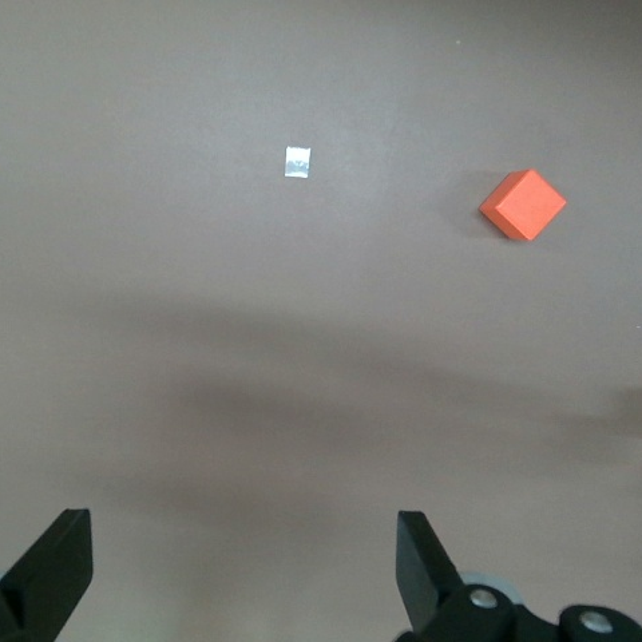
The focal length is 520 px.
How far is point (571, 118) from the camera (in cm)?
52.5
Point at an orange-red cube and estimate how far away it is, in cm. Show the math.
Pixel: (522, 206)
Endpoints: (501, 183), (544, 227)
Size in the image = √((544 − 501)² + (227 − 183)²) = 62 px
Physical size ≈ 6.2 cm
Depth = focal length × physical size ÷ size in the image = 520 × 6.2 ÷ 62 = 52.0 cm
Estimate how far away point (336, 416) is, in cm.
59.4
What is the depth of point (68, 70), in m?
0.527
